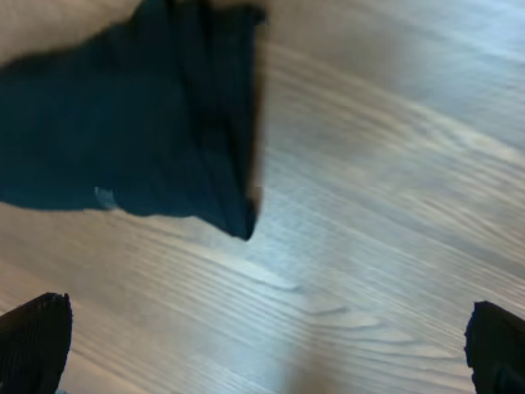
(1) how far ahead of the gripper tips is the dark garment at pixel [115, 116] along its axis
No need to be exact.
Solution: 7 inches or so.
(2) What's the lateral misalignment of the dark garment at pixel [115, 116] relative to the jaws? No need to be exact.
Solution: It comes to 4 inches to the left.
